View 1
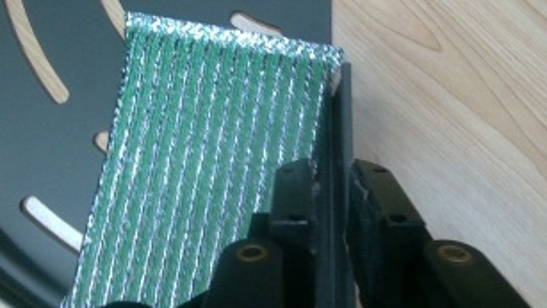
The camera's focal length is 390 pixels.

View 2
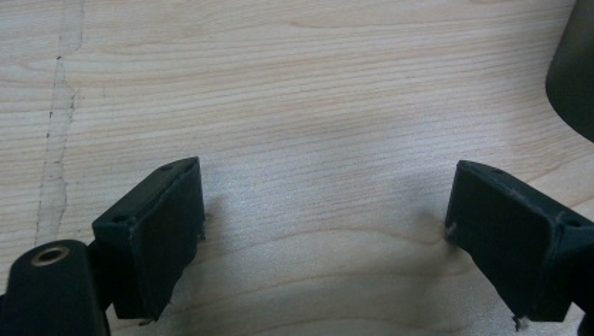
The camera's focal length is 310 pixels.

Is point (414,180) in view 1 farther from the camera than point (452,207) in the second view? yes
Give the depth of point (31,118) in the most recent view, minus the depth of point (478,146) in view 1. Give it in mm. -30
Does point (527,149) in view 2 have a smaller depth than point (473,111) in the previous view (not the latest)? yes
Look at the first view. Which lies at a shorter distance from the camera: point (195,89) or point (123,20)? point (195,89)
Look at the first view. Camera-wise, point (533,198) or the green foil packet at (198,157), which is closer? green foil packet at (198,157)
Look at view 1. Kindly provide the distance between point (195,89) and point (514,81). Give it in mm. 146
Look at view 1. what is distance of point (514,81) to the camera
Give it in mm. 177
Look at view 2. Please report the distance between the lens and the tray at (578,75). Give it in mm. 142
